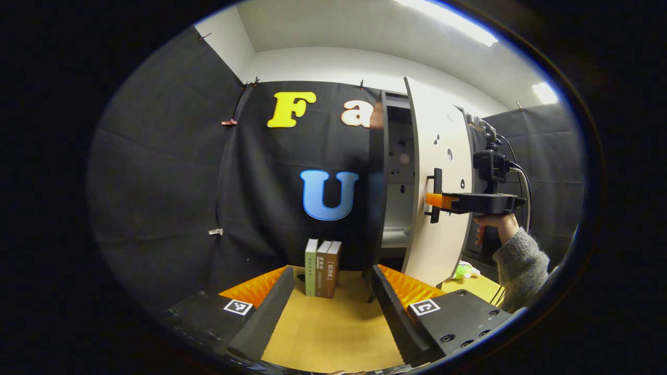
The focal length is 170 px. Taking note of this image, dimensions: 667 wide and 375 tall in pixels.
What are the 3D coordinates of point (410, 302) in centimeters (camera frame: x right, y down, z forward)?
(4.8, 7.9, 7.2)

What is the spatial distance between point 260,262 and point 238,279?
23.1 cm

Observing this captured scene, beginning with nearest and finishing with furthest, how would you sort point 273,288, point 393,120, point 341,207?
point 273,288 < point 393,120 < point 341,207

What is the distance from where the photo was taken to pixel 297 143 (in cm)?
94.0

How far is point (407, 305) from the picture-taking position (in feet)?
0.226

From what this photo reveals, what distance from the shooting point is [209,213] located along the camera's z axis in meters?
0.694

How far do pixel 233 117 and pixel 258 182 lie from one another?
0.515 m

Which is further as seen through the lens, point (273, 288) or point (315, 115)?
point (315, 115)

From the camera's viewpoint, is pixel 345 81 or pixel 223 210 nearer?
pixel 223 210

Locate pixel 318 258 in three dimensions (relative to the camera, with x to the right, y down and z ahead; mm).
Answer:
(-56, 304, 600)

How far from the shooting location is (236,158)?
85.9cm

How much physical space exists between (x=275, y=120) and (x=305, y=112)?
0.197 meters

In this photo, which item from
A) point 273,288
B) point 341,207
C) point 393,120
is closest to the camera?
point 273,288

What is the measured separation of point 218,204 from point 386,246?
2.876 feet

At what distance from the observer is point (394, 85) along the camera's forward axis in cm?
101.5

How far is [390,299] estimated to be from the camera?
81mm

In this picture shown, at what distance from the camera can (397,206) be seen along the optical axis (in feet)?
2.673

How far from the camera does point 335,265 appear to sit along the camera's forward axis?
60.2cm

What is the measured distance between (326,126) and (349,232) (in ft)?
2.507

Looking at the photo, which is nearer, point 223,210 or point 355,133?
point 223,210

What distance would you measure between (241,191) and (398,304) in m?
0.981

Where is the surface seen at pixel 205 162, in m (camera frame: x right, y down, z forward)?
(-0.641, -0.154, 0.655)

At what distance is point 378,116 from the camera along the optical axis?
61.4 centimetres
